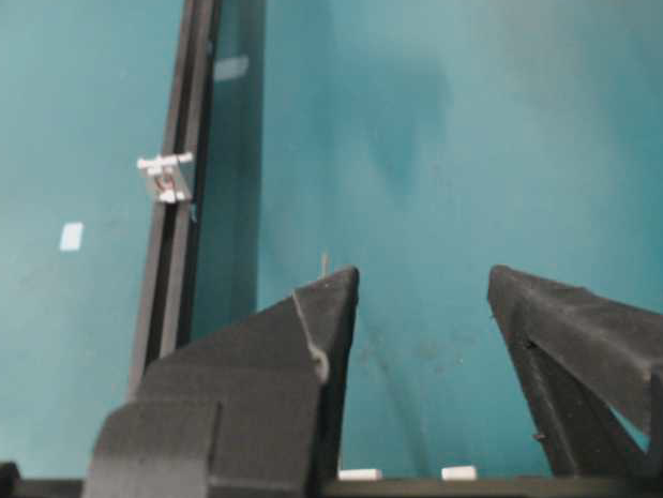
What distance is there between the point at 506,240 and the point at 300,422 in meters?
0.303

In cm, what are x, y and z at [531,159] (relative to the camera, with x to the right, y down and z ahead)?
(11.3, -5.1, 39.3)

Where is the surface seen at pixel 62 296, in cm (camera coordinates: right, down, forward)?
(-14.2, 2.5, 36.8)

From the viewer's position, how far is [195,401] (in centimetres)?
7.7

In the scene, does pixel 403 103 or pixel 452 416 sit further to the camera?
pixel 403 103

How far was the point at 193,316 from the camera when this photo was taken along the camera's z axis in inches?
13.91

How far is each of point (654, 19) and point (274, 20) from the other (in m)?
0.253

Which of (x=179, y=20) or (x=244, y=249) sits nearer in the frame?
(x=244, y=249)

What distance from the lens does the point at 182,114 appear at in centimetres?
39.2

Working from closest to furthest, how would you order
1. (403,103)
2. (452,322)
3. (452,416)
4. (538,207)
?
(452,416) < (452,322) < (538,207) < (403,103)

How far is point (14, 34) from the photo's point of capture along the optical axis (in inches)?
20.04

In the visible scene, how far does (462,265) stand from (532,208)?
54 millimetres

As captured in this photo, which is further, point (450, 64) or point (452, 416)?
point (450, 64)

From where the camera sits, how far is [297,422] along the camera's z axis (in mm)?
74

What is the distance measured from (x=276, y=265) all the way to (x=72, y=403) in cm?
12.1

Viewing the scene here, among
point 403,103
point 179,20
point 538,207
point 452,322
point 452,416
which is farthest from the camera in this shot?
point 179,20

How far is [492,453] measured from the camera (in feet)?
0.974

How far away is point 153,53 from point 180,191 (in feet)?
0.589

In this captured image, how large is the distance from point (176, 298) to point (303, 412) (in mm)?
251

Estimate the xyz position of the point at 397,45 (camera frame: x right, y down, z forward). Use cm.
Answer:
(4.4, -13.5, 46.4)

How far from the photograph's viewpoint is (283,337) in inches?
3.78

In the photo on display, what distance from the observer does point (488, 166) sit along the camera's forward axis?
0.393m

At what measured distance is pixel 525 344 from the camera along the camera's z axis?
0.137m
